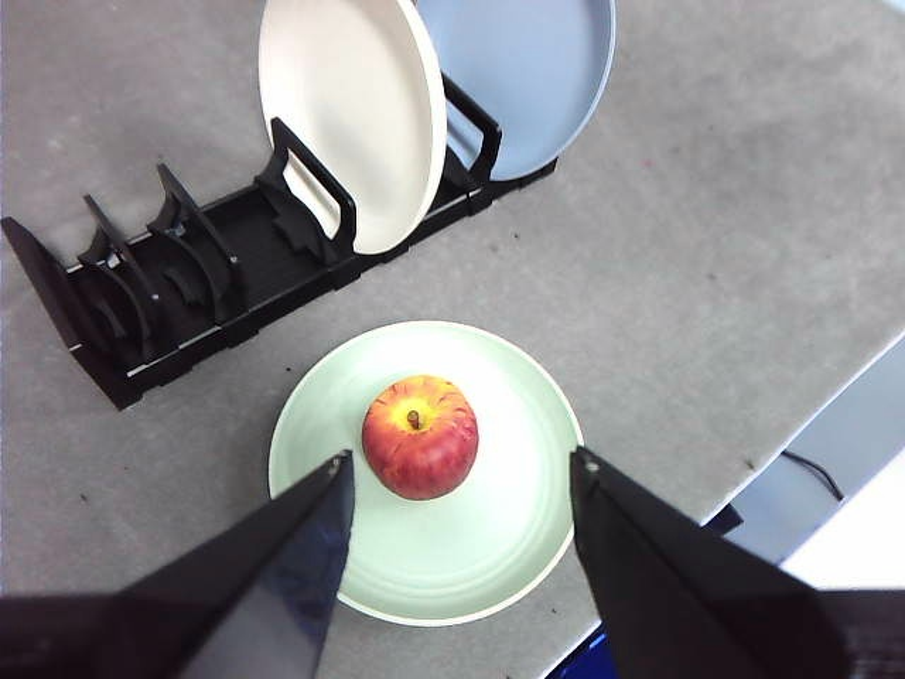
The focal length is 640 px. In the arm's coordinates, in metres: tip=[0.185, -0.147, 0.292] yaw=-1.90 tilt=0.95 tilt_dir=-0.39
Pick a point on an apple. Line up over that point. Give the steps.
Apple: pixel (420, 436)
Where the gripper would land: (424, 662)
Gap right in the image ≈ -0.007 m
Gap up in the image ≈ 0.105 m
Image right, in the arm's axes = (cos(yaw), sin(yaw)) = (cos(-1.90), sin(-1.90)) = (-0.323, -0.946)
Image up, in the arm's axes = (-sin(yaw), cos(yaw)) = (0.946, -0.323)
Move = gap right · image right + gap up · image up = -0.007 · (-0.323, -0.946) + 0.105 · (0.946, -0.323) = (0.102, -0.027) m
New position = tip + move = (0.185, -0.147) + (0.102, -0.027) = (0.287, -0.174) m
Distance to move = √(0.102² + (-0.027)²) = 0.106 m
Lined up already (within 0.02 m)? 0.106 ≥ 0.02, so no
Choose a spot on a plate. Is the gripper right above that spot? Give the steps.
Plate: pixel (509, 524)
Where the gripper would land: (424, 662)
Gap right in the image ≈ 0.051 m
Gap up in the image ≈ 0.078 m
Image right, in the arm's axes = (cos(yaw), sin(yaw)) = (cos(-1.90), sin(-1.90)) = (-0.323, -0.946)
Image up, in the arm's axes = (-sin(yaw), cos(yaw)) = (0.946, -0.323)
Move = gap right · image right + gap up · image up = 0.051 · (-0.323, -0.946) + 0.078 · (0.946, -0.323) = (0.057, -0.073) m
New position = tip + move = (0.185, -0.147) + (0.057, -0.073) = (0.242, -0.220) m
Distance to move = √(0.057² + (-0.073)²) = 0.093 m
Lined up (within 0.02 m)? 0.093 ≥ 0.02, so no
